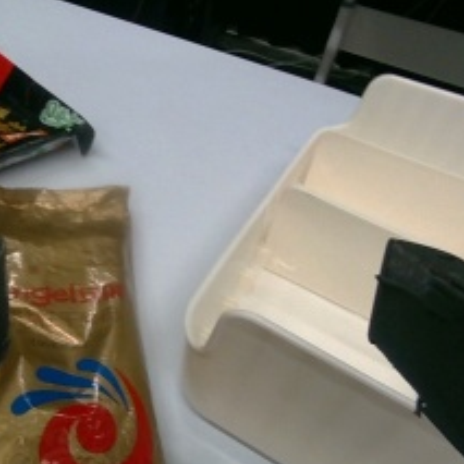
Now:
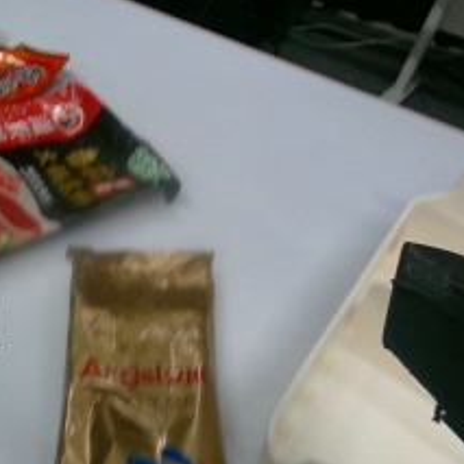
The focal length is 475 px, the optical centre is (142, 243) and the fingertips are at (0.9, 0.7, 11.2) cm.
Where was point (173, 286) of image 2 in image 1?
[88, 218]
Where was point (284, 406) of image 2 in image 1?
[195, 308]
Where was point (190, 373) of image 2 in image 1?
[105, 291]
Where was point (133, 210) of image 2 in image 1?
[46, 158]
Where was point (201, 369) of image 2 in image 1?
[117, 287]
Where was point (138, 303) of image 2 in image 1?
[49, 232]
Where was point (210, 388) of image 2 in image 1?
[127, 305]
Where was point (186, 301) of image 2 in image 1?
[101, 230]
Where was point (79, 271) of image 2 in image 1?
out of view
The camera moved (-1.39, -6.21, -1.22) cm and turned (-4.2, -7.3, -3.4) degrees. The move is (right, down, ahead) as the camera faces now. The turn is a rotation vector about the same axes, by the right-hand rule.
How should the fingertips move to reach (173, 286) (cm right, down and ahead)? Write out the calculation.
Same point in image 1: (88, 218)
Lens distortion: small
Corrected for the turn = (88, 218) rotated by (4.2, 7.3, 3.4) degrees = (151, 182)
Disparity in y = 182 - 286 = -104 px
Pixels from centre = 182 - 243 = -61 px
Depth = (focal length * move down - pixels from centre * move ahead) / disparity = (475 * (-6.21) - (-61) * (-1.22)) / (-104) = (-2949.75 - 74.42) / (-104) = -3024.17 / (-104) = 29.1 cm
Right of the camera = (x - centre x) * depth / focal length = (173 - 142) * 29.1 / 475 = 1.9 cm
Down from the camera = (y - centre y) * depth / focal length = (286 - 243) * 29.1 / 475 = 2.6 cm
From the fingertips = (right, down, depth) - fingertips = (1.9, 2.6, 29.1) - (0.9, 0.7, 11.2) = (1.0, 1.9, 17.9) cm
Between the fingers? no
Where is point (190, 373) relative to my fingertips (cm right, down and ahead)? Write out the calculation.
Same point in image 1: (105, 291)
Lens distortion: small
Corrected for the turn = (105, 291) rotated by (4.2, 7.3, 3.4) degrees = (164, 255)
Disparity in y = 255 - 373 = -118 px
Pixels from centre = 255 - 243 = 12 px
Depth = (focal length * move down - pixels from centre * move ahead) / disparity = (475 * (-6.21) - 12 * (-1.22)) / (-118) = (-2949.75 - (-14.64)) / (-118) = -2935.11 / (-118) = 24.9 cm
Right of the camera = (x - centre x) * depth / focal length = (190 - 142) * 24.9 / 475 = 2.5 cm
Down from the camera = (y - centre y) * depth / focal length = (373 - 243) * 24.9 / 475 = 6.8 cm
From the fingertips = (right, down, depth) - fingertips = (2.5, 6.8, 24.9) - (0.9, 0.7, 11.2) = (1.6, 6.1, 13.7) cm
Between the fingers? no
